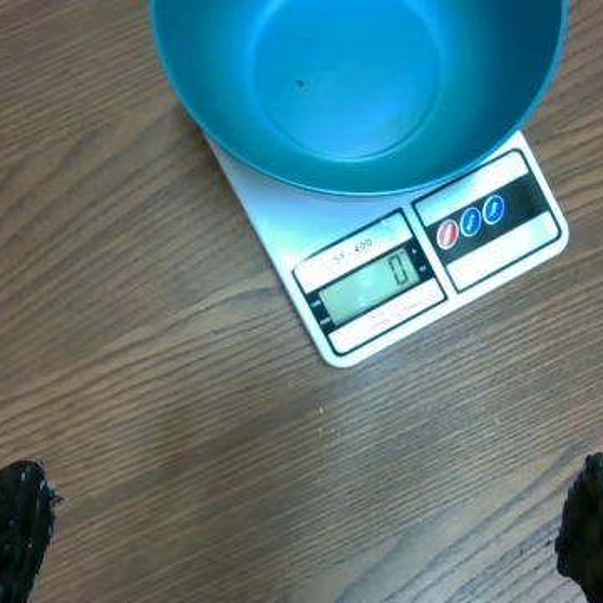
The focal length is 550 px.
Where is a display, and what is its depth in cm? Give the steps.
Position in the image: (387, 275)
Edge pixels: (327, 309), (413, 263)
Size in pixels = sqrt((413 - 327)^2 + (309 - 263)^2) = 98 px
Real size: about 5.2 cm
Distance = focal length * real size / size in pixels = 550 * 5.2 / 98 = 29.2 cm
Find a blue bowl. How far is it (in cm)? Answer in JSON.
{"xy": [360, 94], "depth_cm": 27.6}
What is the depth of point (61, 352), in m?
0.30
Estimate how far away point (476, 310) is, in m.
0.31
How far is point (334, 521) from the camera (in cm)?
29.5
